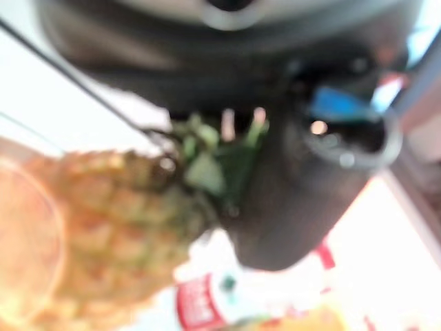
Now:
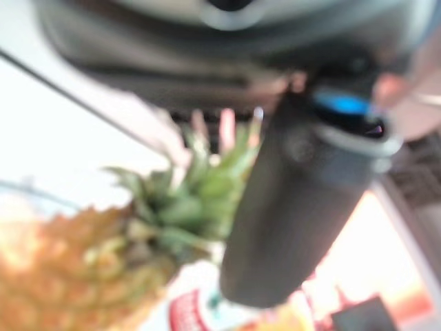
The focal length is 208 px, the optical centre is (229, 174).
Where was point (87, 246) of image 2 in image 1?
moved
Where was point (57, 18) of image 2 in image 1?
on the gripper
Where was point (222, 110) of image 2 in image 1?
on the gripper
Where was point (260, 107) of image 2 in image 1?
on the gripper
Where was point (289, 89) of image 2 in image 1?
on the gripper
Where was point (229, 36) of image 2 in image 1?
on the gripper
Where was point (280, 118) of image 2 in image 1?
on the gripper
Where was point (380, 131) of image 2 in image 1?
on the gripper
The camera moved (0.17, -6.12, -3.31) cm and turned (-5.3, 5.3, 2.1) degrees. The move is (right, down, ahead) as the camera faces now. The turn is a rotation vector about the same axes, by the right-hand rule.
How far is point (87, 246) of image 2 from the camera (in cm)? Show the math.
Match in image 1: it moved, so can't triangulate
Depth ≈ 8.7 cm
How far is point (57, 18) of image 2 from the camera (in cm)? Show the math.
Match in image 1: it moves with the camera, so can't triangulate
Depth ≈ 4.3 cm
